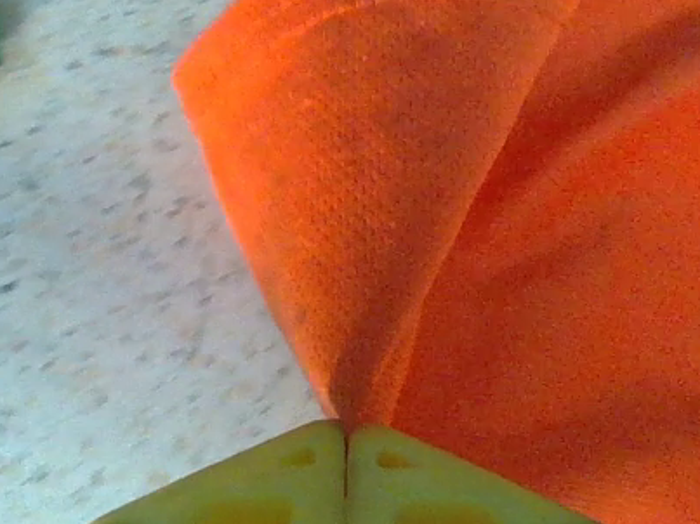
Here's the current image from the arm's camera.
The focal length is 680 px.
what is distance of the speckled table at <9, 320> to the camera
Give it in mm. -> 164 mm
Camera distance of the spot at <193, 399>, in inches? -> 6.5 in
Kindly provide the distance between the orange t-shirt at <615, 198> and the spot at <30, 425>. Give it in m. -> 0.154 m
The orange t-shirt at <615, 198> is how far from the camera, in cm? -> 17.1 cm
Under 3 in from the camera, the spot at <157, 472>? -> Nope
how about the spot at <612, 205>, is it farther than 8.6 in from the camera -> Nope
